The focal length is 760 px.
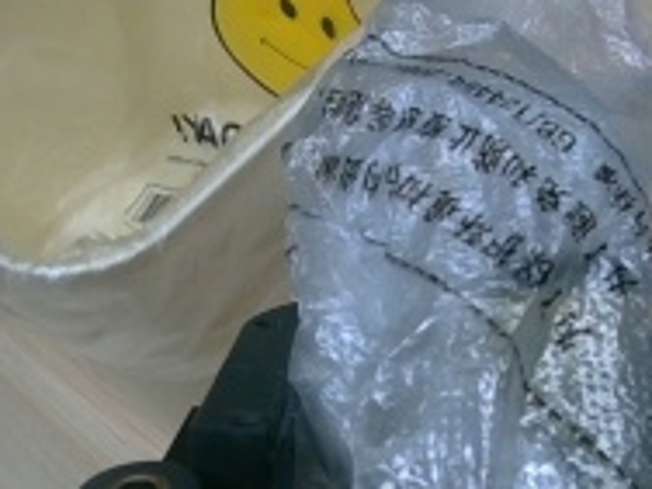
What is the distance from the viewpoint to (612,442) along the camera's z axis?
7.1cm

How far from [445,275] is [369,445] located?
19mm

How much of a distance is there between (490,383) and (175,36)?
0.929 feet

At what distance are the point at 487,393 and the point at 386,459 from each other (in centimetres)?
1.2

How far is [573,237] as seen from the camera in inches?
3.12

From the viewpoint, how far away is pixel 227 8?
0.998 feet

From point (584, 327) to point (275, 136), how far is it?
3.76 inches

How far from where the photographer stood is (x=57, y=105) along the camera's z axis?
308 millimetres

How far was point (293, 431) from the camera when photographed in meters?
0.079

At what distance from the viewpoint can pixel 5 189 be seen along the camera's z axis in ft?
0.995

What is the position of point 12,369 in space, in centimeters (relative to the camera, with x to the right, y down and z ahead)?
(-12.2, 5.0, 30.3)

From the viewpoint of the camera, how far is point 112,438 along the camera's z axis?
28.0 centimetres

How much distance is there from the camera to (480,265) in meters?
0.078

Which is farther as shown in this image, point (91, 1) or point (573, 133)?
point (91, 1)

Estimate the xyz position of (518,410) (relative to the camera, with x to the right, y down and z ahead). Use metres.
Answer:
(0.019, 0.017, 0.072)

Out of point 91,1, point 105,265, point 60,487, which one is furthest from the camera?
point 91,1

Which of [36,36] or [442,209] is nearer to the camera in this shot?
[442,209]
